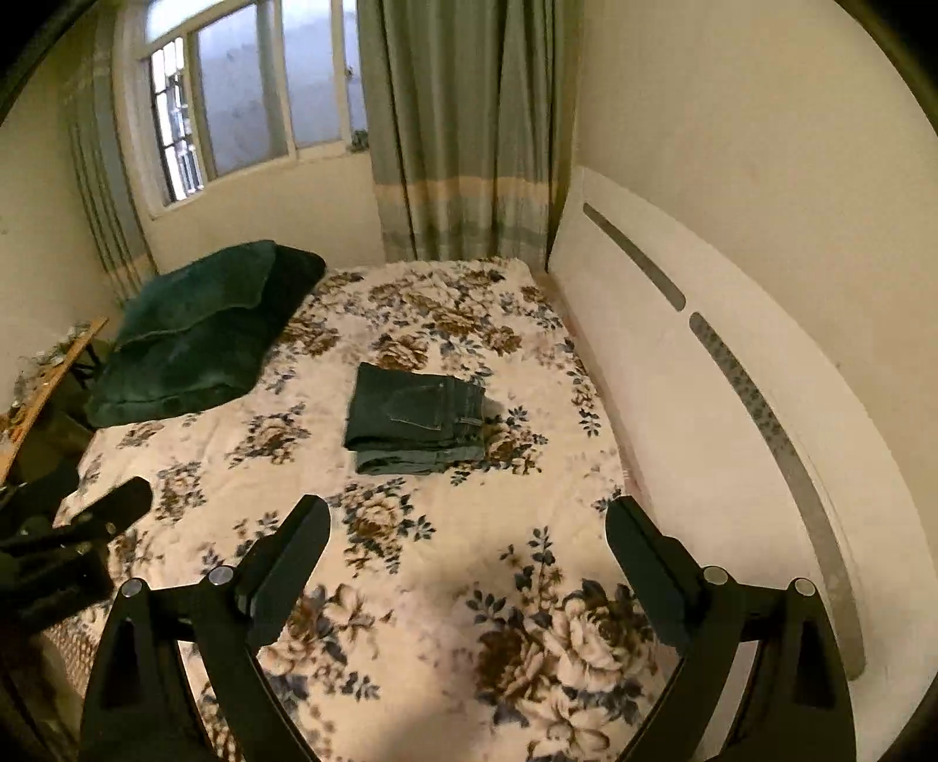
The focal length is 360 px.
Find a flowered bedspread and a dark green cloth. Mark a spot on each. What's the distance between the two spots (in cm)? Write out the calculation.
Flowered bedspread: pixel (467, 617), depth ≈ 52.5 cm
Dark green cloth: pixel (408, 421), depth ≈ 69.8 cm
Difference in the image plane ≈ 34.2 cm
Depth difference = 69.8 - 52.5 = 17.3 cm
Total distance = √(difference in the image plane² + depth difference²) = √(34.2² + 17.3²) = 38.3 cm
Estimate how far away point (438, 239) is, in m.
1.47
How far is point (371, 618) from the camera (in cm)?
51.8
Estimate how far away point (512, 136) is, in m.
1.13
